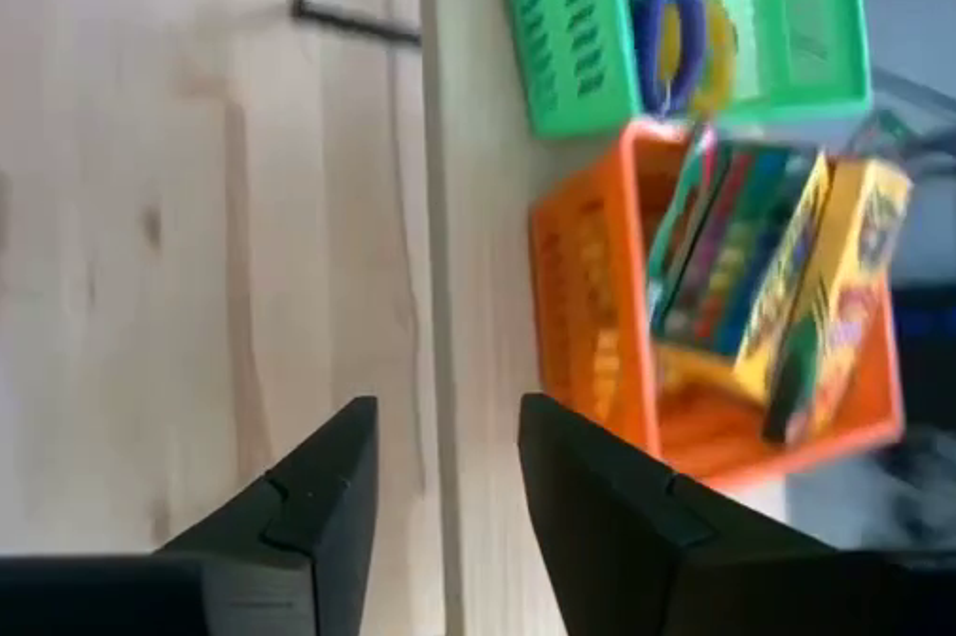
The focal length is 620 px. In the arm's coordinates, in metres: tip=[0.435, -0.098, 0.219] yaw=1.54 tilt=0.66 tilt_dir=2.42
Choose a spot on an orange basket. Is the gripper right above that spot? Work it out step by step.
Orange basket: at (695, 426)
Where the gripper would land: (225, 419)
Gap right in the picture ≈ 0.118 m
Gap up in the picture ≈ -0.001 m
Picture right, in the arm's axes = (cos(yaw), sin(yaw)) = (cos(1.54), sin(1.54)) = (0.031, 1.000)
Picture up, in the arm's axes = (-sin(yaw), cos(yaw)) = (-1.000, 0.031)
Move = gap right × picture right + gap up × picture up = 0.118 × (0.031, 1.000) + (-0.001) × (-1.000, 0.031) = (0.005, 0.118) m
Target = tip + move = (0.435, -0.098) + (0.005, 0.118) = (0.440, 0.020) m
Length of the move = √(0.005² + 0.118²) = 0.118 m
Lined up (within 0.02 m)? 0.118 ≥ 0.02, so no
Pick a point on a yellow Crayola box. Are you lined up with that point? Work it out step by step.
Yellow Crayola box: at (843, 290)
Where the gripper would land: (225, 419)
Gap right in the picture ≈ 0.162 m
Gap up in the picture ≈ 0.044 m
Picture right, in the arm's axes = (cos(yaw), sin(yaw)) = (cos(1.54), sin(1.54)) = (0.031, 1.000)
Picture up, in the arm's axes = (-sin(yaw), cos(yaw)) = (-1.000, 0.031)
Move = gap right × picture right + gap up × picture up = 0.162 × (0.031, 1.000) + 0.044 × (-1.000, 0.031) = (-0.039, 0.163) m
Target = tip + move = (0.435, -0.098) + (-0.039, 0.163) = (0.396, 0.065) m
Length of the move = √((-0.039)² + 0.163²) = 0.168 m
Lined up (within 0.02 m)? 0.168 ≥ 0.02, so no
